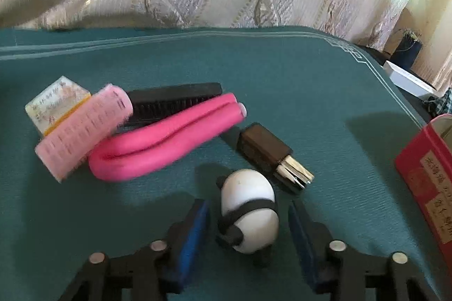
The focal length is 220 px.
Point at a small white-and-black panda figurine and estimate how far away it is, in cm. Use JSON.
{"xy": [248, 224], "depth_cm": 10.2}
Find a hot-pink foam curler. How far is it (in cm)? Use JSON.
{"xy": [125, 156], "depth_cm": 12.3}
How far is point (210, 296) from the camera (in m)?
0.096
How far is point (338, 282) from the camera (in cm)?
5.6
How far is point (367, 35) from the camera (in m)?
0.431
